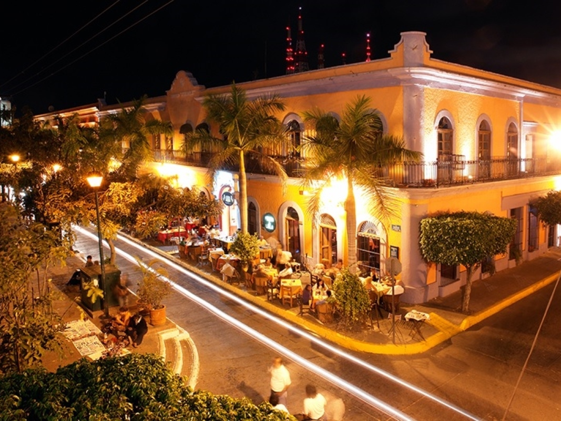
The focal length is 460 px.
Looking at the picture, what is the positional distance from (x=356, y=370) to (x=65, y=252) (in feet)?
25.3

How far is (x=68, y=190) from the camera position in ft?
48.6

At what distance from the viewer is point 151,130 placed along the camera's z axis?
2465 cm

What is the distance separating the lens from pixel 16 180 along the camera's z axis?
775 inches

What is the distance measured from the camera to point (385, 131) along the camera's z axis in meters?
17.3

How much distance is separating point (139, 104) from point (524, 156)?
19.5 m

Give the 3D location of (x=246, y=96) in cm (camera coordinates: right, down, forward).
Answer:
(-175, -581, 2351)

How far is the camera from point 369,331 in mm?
13765

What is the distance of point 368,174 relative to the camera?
14777mm

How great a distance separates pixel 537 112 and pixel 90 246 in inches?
996

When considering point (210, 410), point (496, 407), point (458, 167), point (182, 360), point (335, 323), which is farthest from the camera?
point (458, 167)

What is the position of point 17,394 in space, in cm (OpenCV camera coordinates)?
(-266, 186, 460)

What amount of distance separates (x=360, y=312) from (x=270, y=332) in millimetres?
2781

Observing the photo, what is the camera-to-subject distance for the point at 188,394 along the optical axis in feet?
15.4

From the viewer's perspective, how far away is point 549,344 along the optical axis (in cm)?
1306

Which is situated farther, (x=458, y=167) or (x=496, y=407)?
(x=458, y=167)

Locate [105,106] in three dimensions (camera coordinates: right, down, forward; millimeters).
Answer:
(-15449, -9189, 40444)

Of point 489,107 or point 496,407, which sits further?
point 489,107

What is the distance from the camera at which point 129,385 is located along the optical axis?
15.2 feet

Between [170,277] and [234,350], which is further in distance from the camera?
[170,277]

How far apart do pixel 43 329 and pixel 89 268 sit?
35.0ft

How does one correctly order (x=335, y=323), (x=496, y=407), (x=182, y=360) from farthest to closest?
(x=335, y=323) → (x=182, y=360) → (x=496, y=407)

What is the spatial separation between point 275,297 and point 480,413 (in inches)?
328
